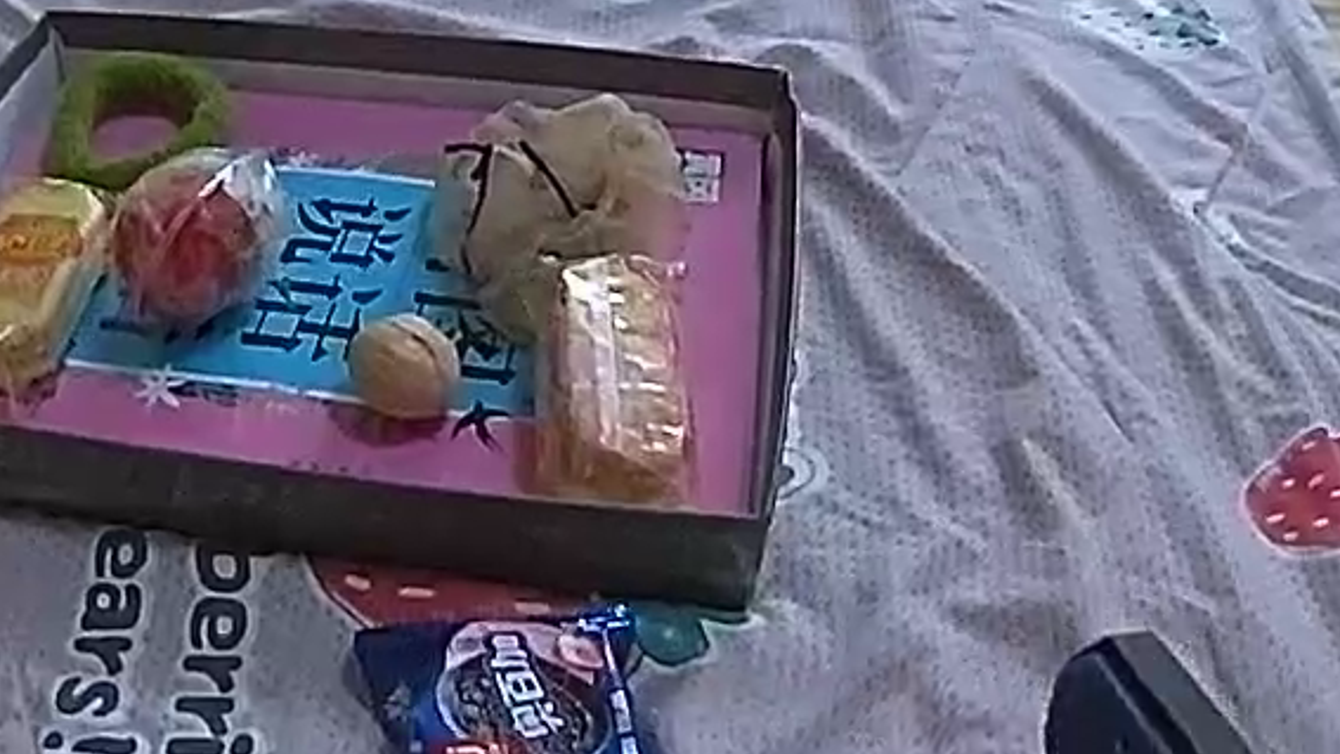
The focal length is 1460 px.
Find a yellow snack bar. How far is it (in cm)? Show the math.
Location: (610, 367)
Endpoints: (540, 379), (686, 379)
Apparent span = 686 − 540 = 146 px
Actual span ≈ 4.2 cm
Depth = focal length × actual span / apparent span = 1460 × 4.2 / 146 = 42.0 cm
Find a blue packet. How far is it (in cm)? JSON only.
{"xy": [504, 719], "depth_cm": 32.2}
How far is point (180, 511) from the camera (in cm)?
40.1
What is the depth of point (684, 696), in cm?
34.8
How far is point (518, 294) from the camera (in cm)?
45.2
